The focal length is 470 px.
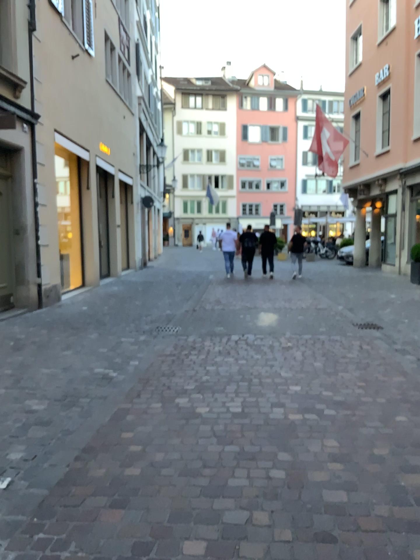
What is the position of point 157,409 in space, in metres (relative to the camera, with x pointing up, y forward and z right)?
(-1.03, 3.60, -0.39)

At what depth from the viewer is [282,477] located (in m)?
2.51

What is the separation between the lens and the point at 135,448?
292 cm

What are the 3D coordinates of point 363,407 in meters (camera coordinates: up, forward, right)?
(-1.00, 3.54, 1.16)

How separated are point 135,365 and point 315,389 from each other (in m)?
1.87

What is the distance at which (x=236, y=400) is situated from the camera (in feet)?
12.2

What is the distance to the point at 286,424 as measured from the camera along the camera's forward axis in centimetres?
322

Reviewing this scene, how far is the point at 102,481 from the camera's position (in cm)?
253

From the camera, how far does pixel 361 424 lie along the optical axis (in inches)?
127

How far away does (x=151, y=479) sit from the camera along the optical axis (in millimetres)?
2525

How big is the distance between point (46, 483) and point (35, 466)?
247mm

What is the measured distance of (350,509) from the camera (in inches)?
86.8

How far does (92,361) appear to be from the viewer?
196 inches

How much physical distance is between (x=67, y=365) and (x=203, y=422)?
206 cm

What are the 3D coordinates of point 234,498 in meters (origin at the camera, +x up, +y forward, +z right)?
(-1.10, 2.31, 0.12)
